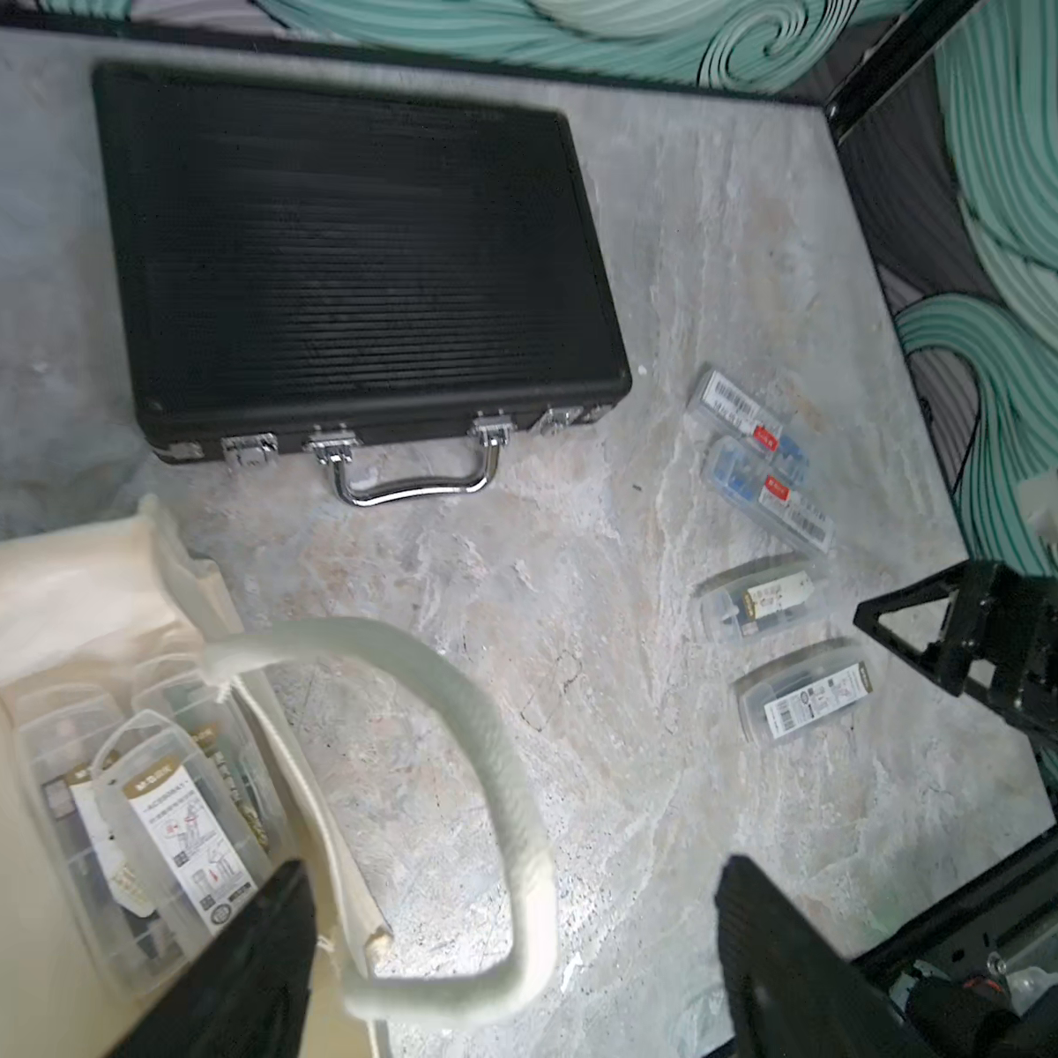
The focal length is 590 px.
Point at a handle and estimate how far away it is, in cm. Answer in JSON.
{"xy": [519, 807], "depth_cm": 12.9}
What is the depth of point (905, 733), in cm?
51.2
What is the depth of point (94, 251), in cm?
36.7
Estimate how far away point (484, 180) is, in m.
0.40
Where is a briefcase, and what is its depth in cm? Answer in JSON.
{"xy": [359, 257], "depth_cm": 36.0}
